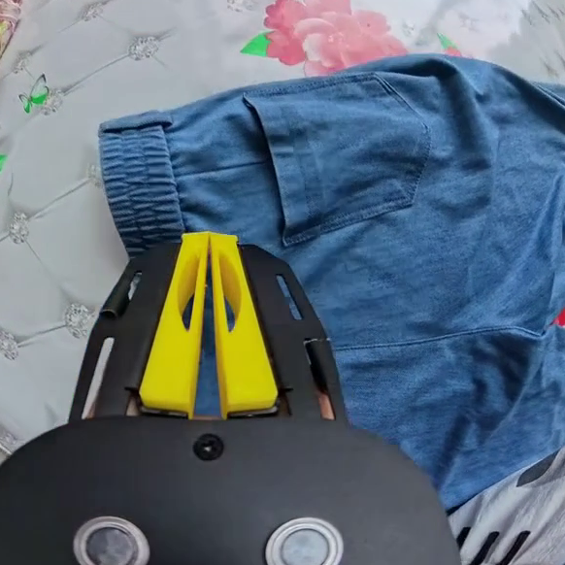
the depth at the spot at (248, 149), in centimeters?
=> 15.8 centimetres
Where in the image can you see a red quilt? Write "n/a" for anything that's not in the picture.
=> n/a
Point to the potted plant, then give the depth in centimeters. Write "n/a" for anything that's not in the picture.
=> n/a
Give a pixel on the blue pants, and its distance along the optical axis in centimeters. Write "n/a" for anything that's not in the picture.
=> (425, 218), 19.2 centimetres
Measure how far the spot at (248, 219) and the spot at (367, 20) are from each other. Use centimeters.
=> 22.7 centimetres
